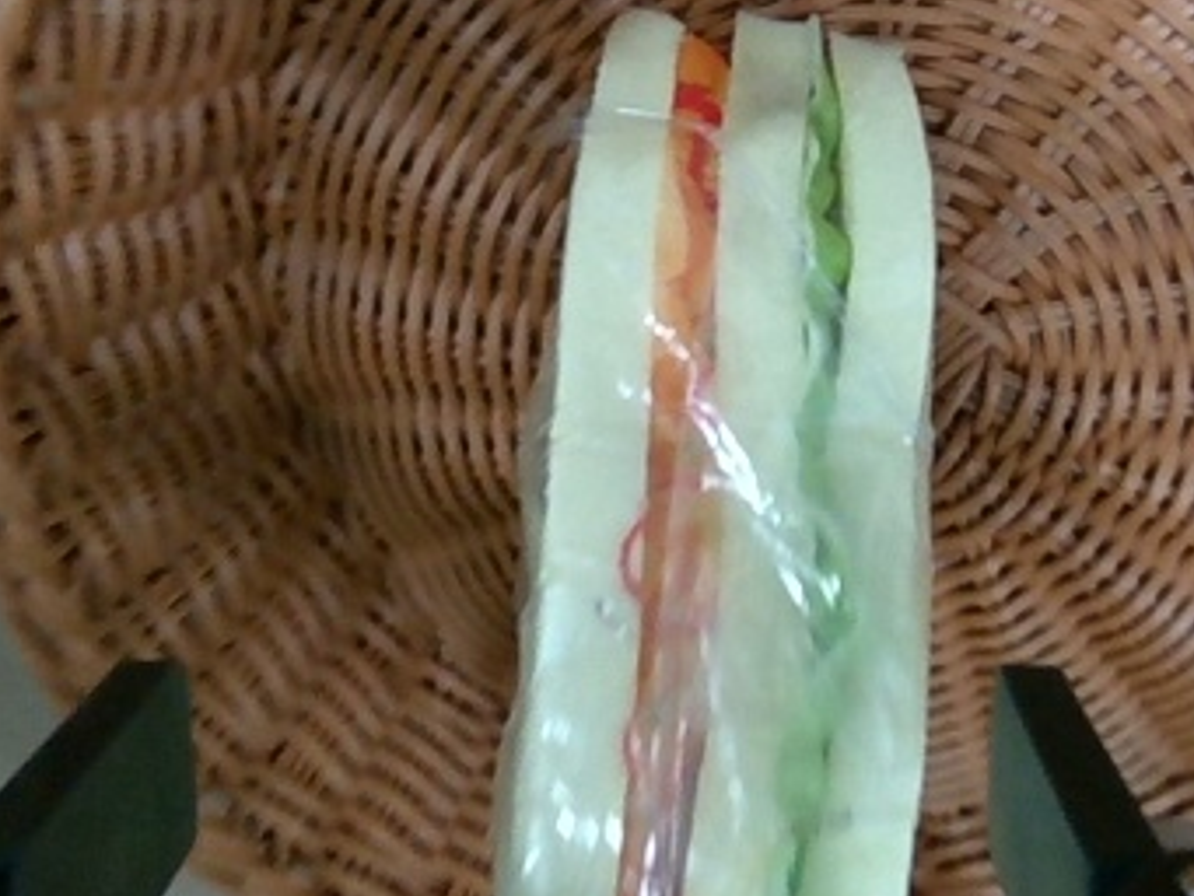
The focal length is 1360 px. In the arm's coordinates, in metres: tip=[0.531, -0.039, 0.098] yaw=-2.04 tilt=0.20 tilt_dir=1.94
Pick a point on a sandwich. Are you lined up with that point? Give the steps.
Sandwich: at (730, 547)
Where the gripper would land: (602, 683)
Offset right in the image ≈ 0.015 m
Offset up in the image ≈ 0.015 m
Image right, in the arm's axes = (cos(yaw), sin(yaw)) = (cos(-2.04), sin(-2.04)) = (-0.452, -0.892)
Image up, in the arm's axes = (-sin(yaw), cos(yaw)) = (0.892, -0.452)
Move = offset right · image right + offset up · image up = 0.015 · (-0.452, -0.892) + 0.015 · (0.892, -0.452) = (0.007, -0.020) m
New position = tip + move = (0.531, -0.039) + (0.007, -0.020) = (0.538, -0.059) m
Length of the move = √(0.007² + (-0.020)²) = 0.021 m
Lined up (within 0.02 m)? 0.021 ≥ 0.02, so no
